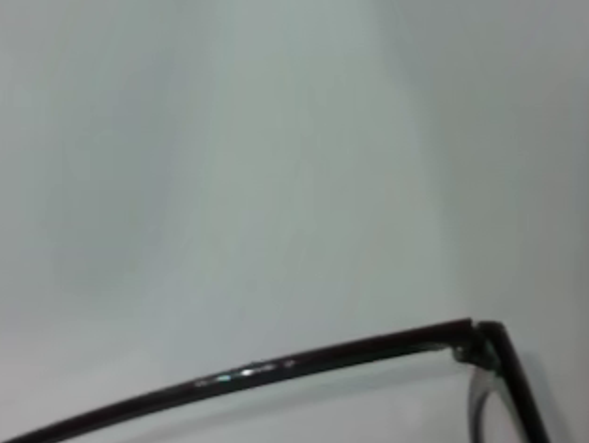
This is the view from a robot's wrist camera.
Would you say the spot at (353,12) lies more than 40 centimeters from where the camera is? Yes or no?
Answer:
No
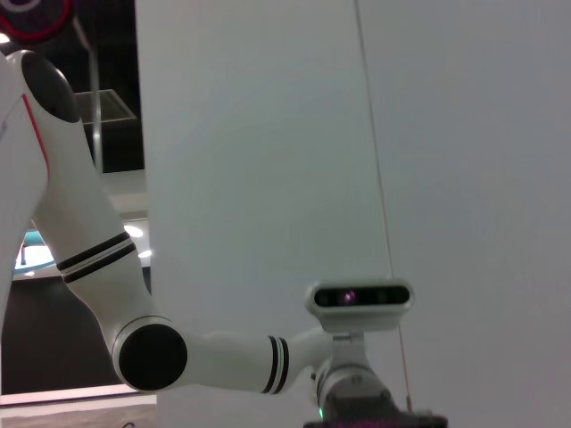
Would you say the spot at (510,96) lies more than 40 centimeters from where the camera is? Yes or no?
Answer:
Yes
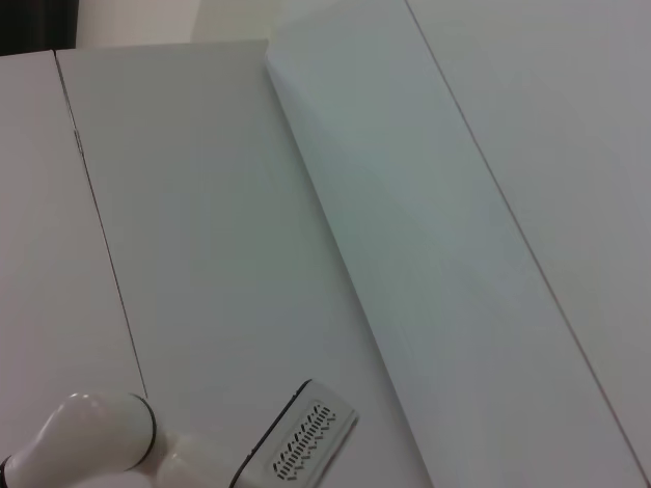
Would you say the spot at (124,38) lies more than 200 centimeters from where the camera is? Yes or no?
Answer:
Yes
